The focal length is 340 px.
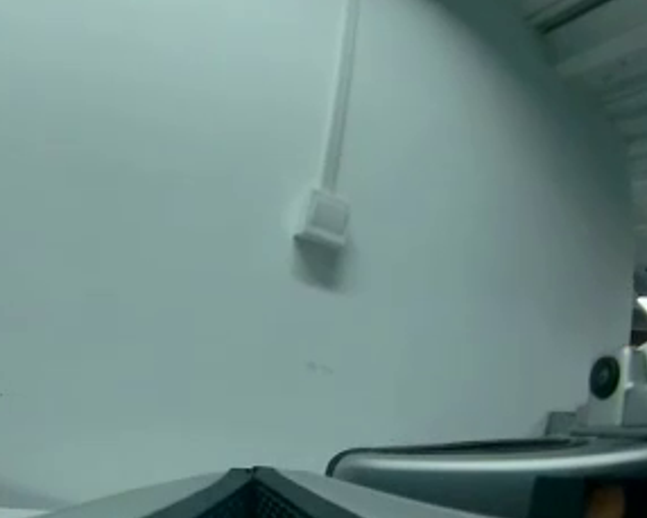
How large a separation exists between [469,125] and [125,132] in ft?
2.866

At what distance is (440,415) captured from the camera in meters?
0.807

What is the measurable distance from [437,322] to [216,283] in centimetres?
53.5

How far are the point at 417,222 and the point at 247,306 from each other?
0.443 metres

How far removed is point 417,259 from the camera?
2.596ft

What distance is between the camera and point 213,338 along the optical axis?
1.810 feet

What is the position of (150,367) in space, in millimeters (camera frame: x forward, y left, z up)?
(494, 282, -176)

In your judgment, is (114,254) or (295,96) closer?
(114,254)

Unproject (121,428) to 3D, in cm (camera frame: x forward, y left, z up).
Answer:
(45.7, 33.0, -27.9)

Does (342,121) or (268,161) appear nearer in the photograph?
(268,161)

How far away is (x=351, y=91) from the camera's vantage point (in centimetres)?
74.4

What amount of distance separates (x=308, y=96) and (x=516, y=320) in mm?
855

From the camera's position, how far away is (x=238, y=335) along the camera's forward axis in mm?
573

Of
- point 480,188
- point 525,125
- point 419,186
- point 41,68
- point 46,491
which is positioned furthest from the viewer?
point 525,125

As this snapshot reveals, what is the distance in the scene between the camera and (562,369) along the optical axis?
1.157 metres

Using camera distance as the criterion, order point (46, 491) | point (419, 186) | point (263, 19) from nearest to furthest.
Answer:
point (46, 491), point (263, 19), point (419, 186)

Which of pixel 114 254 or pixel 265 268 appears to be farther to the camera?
pixel 265 268

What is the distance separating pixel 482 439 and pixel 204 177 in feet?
3.304

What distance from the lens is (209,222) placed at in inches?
22.31

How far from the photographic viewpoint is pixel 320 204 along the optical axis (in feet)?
2.010

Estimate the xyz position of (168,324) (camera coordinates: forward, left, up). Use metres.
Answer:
(0.516, 0.254, -0.106)

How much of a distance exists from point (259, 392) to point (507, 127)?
42.72 inches

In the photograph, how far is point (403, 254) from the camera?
77.1 centimetres
